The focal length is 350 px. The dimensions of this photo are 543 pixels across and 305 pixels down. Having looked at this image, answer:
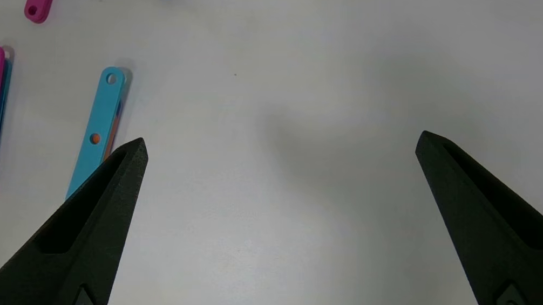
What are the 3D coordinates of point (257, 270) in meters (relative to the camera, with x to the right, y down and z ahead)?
(-0.011, 0.088, 0.260)

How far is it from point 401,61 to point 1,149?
34.0cm

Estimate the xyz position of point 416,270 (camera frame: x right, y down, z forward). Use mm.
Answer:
(102, 83, 249)

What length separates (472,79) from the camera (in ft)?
0.855

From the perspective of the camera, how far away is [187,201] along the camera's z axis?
272 millimetres

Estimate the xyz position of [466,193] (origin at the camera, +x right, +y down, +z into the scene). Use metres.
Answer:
(0.052, 0.011, 0.095)

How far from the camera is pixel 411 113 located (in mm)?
262

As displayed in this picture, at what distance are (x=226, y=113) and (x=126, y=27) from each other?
11.6 centimetres

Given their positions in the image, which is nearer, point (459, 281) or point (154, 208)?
point (459, 281)

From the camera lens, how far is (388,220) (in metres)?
0.255

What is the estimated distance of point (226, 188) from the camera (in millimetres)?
270

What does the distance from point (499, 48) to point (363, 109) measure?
4.13 inches

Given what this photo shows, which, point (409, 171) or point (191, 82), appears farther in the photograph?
point (191, 82)

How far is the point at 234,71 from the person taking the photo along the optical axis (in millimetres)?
279

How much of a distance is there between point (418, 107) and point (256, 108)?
0.392ft

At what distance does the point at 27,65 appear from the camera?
299 mm

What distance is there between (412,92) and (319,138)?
7.6 cm

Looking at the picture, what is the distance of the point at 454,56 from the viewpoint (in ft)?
0.864

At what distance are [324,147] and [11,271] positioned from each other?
0.220 metres

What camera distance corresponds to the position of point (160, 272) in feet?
0.880
